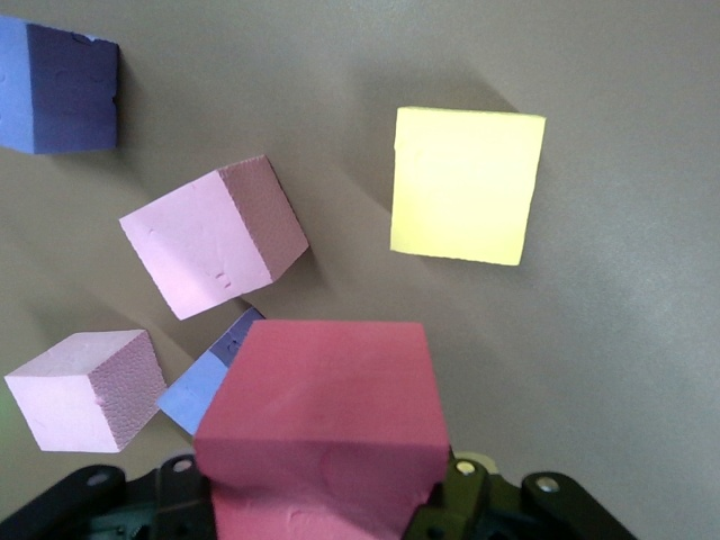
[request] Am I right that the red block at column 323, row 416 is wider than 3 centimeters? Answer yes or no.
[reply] Yes
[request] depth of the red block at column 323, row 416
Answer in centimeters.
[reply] 11.0
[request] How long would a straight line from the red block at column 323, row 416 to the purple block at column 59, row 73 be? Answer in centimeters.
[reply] 22.4
